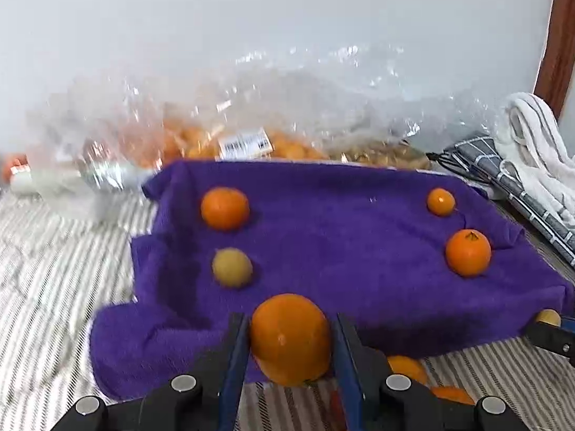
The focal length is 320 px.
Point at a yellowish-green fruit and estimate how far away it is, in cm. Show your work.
Location: (232, 267)
Edge pixels: (211, 268), (252, 268)
Apparent span = 252 - 211 = 41 px
True span ≈ 2.7 cm
Depth = focal length · true span / apparent span = 320 · 2.7 / 41 = 21.1 cm
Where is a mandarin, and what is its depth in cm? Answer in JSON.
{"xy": [225, 208], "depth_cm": 25.4}
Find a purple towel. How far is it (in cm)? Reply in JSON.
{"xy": [347, 253], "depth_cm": 26.6}
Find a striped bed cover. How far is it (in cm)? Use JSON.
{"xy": [32, 321], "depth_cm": 16.7}
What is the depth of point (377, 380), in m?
0.077
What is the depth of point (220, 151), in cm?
35.9
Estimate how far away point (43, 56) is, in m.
0.295
